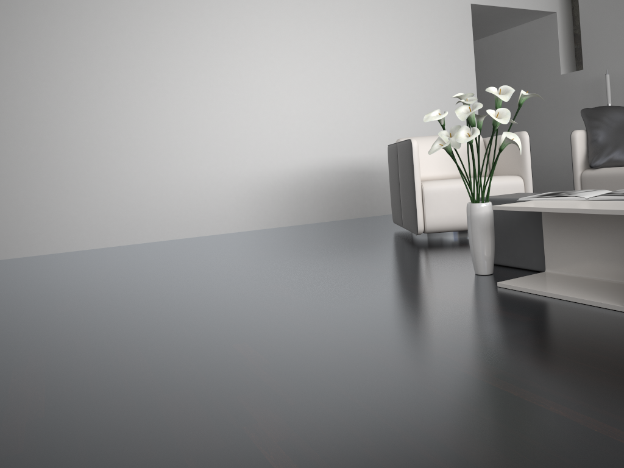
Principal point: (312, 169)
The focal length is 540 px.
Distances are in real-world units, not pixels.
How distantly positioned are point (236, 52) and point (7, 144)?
1.99 m

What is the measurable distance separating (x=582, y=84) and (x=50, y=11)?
5739 mm

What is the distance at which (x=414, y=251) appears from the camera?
3066 mm

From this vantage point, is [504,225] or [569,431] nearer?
[569,431]

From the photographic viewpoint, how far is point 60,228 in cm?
415

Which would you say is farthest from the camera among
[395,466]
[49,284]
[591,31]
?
[591,31]

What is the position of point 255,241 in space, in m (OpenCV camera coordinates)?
(-0.43, 0.54, 4.02)

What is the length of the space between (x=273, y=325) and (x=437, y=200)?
1.86 meters

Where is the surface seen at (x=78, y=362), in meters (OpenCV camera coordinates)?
(-0.67, 0.55, 1.53)

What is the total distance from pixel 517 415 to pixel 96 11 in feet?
14.0

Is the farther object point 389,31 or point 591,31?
point 591,31

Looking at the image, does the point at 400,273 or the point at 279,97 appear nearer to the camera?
the point at 400,273

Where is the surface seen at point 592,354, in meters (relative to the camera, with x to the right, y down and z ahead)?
(0.69, 0.46, 1.32)

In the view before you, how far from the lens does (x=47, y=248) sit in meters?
4.10

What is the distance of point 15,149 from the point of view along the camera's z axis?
13.2 feet

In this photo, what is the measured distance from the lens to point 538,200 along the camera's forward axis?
218 cm

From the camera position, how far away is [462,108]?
2235 mm

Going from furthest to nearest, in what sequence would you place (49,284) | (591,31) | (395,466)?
(591,31) → (49,284) → (395,466)

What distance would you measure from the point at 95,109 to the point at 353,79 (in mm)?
2427

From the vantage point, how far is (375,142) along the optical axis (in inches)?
214

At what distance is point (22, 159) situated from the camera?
159 inches

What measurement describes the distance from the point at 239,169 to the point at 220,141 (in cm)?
31

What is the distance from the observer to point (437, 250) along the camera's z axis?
3033 mm
